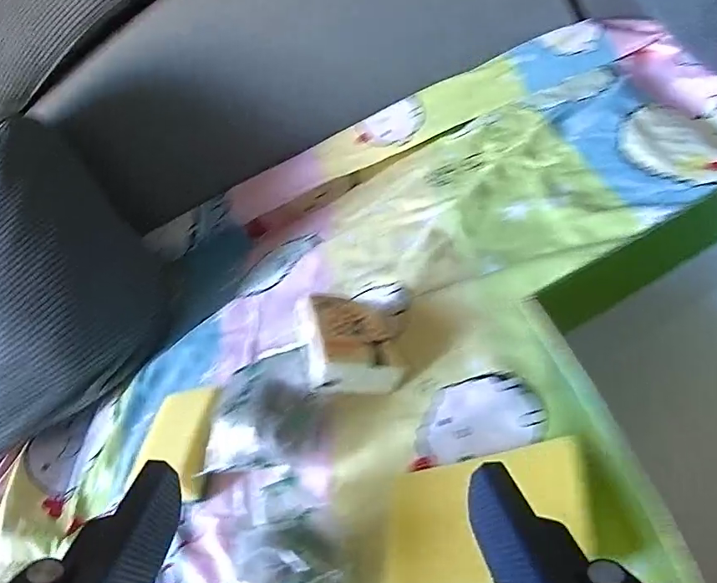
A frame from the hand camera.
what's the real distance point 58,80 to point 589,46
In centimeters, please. 67.9 cm
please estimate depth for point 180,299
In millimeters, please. 610 mm
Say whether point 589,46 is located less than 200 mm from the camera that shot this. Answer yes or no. no
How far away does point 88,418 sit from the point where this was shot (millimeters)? 574 mm
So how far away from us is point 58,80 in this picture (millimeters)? 576 mm
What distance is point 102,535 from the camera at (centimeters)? 8.0 cm
